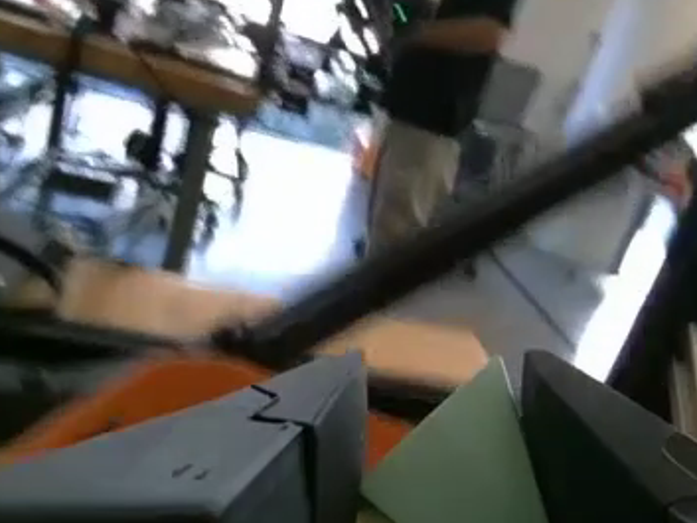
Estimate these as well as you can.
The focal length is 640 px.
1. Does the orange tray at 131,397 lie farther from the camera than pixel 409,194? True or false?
False.
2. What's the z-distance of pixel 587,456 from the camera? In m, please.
0.076
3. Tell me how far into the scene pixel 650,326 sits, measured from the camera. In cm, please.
28.4
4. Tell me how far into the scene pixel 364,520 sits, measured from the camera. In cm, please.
9.0
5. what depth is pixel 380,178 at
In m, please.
2.045
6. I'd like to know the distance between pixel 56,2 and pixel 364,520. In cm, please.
170.1
